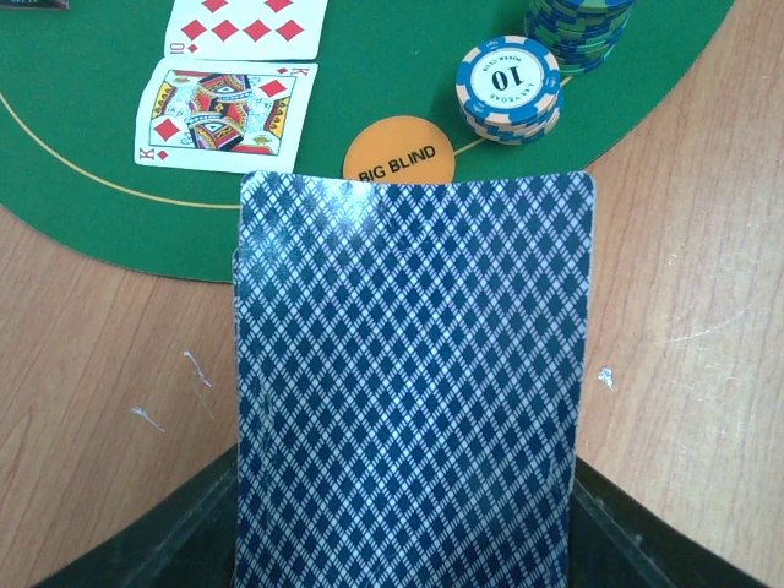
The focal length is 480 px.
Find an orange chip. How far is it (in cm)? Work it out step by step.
Position in the image: (401, 150)
Opposite edges: (348, 149), (452, 149)
Size in pixels = 452 − 348 = 104 px
Physical size ≈ 4.6 cm
Distance = focal length × physical size ÷ size in pixels = 480 × 4.6 ÷ 104 = 21.2 cm
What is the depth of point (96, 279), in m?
0.225
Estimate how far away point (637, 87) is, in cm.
20.3
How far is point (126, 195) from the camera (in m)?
0.231
